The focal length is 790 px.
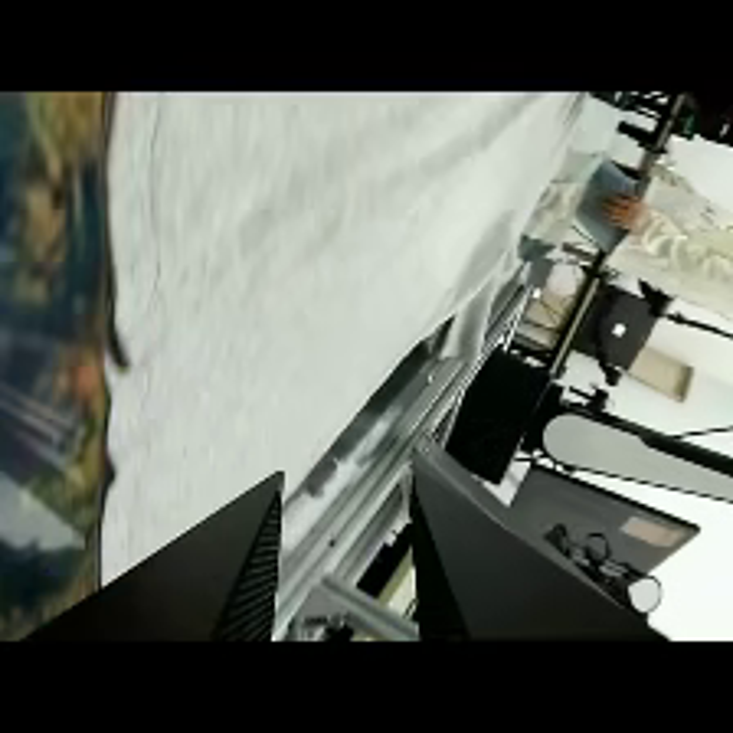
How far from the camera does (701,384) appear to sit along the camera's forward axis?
4981mm

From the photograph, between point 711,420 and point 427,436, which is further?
point 711,420

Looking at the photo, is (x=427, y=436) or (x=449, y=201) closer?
(x=449, y=201)

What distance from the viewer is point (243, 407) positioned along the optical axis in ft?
1.010

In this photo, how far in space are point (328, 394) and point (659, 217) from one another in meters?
2.010

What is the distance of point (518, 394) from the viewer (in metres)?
0.805

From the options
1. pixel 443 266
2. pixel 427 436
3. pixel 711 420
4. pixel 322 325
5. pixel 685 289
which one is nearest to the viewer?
pixel 322 325

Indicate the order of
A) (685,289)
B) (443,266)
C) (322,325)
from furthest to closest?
(685,289) → (443,266) → (322,325)

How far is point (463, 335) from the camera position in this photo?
68.1 cm

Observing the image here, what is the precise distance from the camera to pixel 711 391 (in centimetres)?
496.9

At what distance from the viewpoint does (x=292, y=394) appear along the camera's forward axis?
354mm

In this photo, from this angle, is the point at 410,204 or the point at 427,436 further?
the point at 427,436

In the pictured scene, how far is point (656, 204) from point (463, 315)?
1753 millimetres

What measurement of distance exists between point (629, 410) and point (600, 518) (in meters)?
3.141

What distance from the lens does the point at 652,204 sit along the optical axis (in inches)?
85.56

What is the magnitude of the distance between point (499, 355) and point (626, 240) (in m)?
1.519

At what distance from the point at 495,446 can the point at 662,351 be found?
15.420ft

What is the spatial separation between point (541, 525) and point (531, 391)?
111.1 cm

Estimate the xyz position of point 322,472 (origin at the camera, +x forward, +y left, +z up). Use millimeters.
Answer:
(520, 13, -62)

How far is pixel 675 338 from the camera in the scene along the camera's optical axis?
16.540 feet

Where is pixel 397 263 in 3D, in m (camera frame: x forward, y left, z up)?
(0.400, -0.029, 0.059)

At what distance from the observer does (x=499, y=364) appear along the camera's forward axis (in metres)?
0.824

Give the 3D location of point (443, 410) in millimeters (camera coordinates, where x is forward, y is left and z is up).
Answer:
(739, -96, -30)
